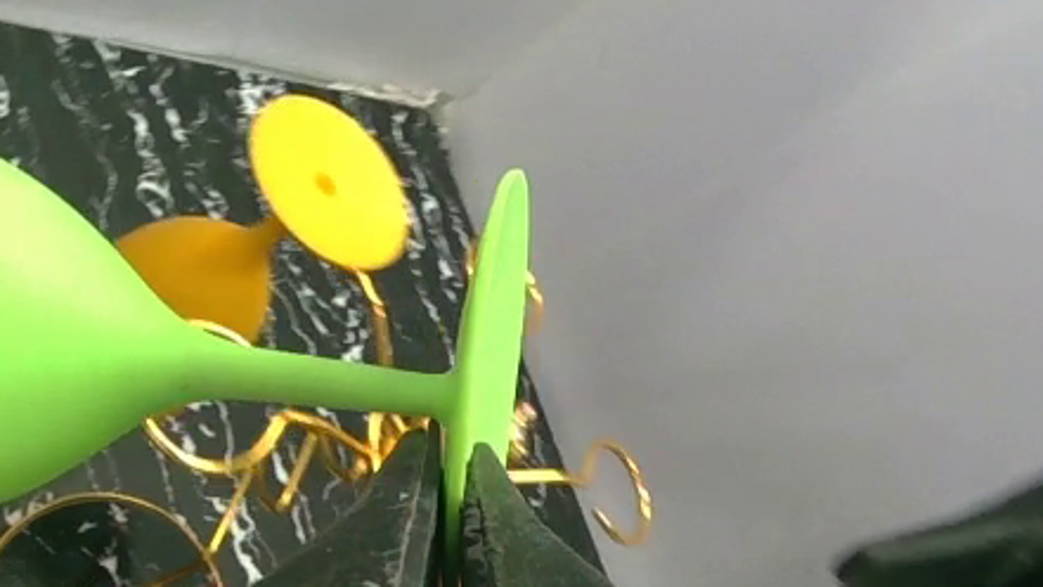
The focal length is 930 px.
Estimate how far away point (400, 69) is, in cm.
96.4
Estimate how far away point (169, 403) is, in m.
0.155
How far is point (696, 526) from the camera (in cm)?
87.8
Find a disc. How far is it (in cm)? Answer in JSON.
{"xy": [327, 181], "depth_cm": 36.1}
